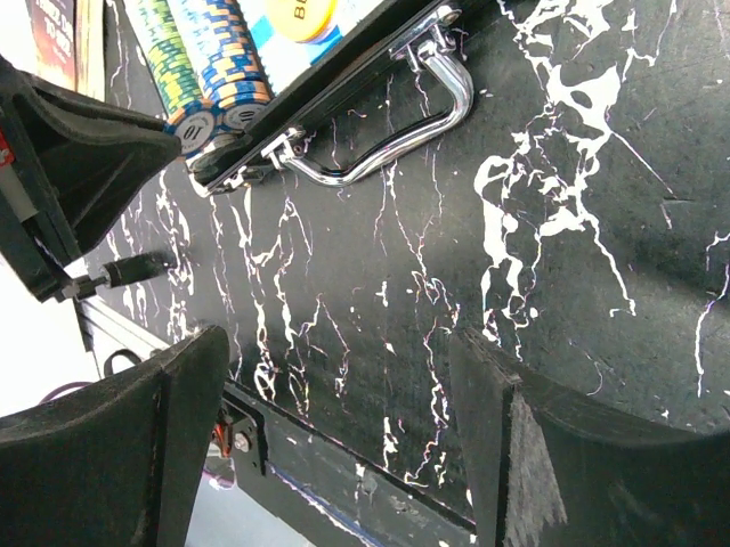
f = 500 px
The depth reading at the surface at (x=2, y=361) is 636 mm.
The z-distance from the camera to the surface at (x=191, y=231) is 426 mm.
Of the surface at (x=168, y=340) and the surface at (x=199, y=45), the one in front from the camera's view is the surface at (x=199, y=45).
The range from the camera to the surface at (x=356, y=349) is 322 mm.
